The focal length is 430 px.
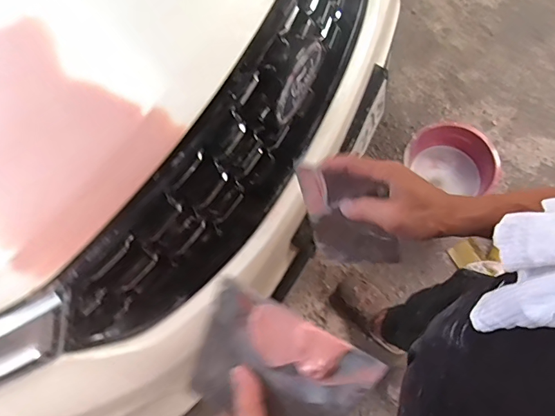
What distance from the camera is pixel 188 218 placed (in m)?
0.661

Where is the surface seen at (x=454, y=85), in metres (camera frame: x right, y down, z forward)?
(0.682, -0.470, 1.555)

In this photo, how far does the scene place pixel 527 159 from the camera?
1.448 metres

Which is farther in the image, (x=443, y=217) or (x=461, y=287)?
(x=461, y=287)

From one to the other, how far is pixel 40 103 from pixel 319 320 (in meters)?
1.064

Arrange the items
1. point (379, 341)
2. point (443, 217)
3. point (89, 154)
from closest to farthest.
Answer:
point (443, 217), point (89, 154), point (379, 341)

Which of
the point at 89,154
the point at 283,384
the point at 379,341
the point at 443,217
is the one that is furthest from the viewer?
the point at 379,341

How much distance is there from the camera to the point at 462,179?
4.441 ft

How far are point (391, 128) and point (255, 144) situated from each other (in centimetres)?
98.1

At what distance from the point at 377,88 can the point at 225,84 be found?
1.431 ft

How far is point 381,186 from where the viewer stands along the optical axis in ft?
1.346

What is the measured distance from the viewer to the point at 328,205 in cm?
45.8

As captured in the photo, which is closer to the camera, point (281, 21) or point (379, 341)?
point (281, 21)

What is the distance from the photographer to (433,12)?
66.49 inches

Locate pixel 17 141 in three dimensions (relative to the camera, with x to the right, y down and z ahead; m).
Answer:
(-0.286, -0.076, 0.514)

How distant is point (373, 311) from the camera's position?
52.21 inches

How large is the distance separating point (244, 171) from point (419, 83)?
113.6 centimetres

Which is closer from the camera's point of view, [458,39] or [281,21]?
[281,21]

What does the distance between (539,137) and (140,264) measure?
145.0cm

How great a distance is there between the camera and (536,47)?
1579 millimetres

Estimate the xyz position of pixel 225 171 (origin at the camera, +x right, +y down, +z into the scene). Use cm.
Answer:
(-7.7, -5.7, 67.8)

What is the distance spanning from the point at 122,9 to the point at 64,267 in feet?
1.702

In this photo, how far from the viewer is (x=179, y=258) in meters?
0.706
